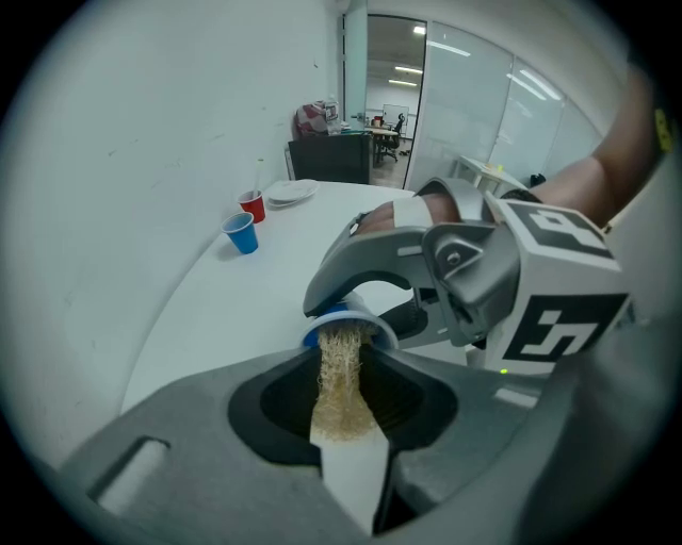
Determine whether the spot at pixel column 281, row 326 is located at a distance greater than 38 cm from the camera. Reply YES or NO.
NO
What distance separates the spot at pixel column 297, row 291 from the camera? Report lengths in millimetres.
289 mm
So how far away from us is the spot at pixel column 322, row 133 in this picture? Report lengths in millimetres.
700 mm
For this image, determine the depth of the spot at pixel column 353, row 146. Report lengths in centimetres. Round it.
62 cm
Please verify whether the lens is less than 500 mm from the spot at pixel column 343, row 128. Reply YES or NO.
NO
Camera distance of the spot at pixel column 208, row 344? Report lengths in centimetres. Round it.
22 cm
